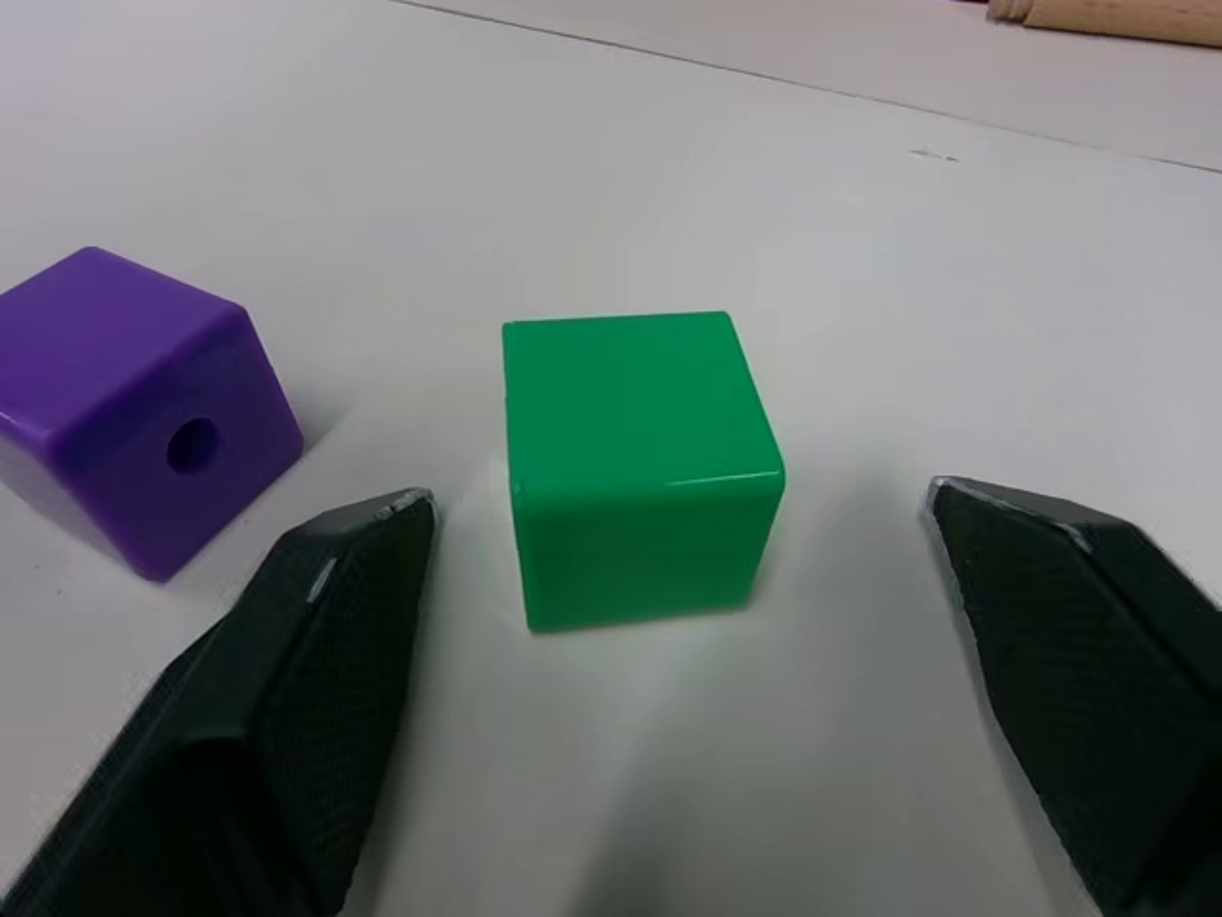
1. please estimate depth for the dark green block at x=638, y=469
8.0cm
2. Looking at the picture, what's the actual width of the dark green block at x=638, y=469?
3.0cm
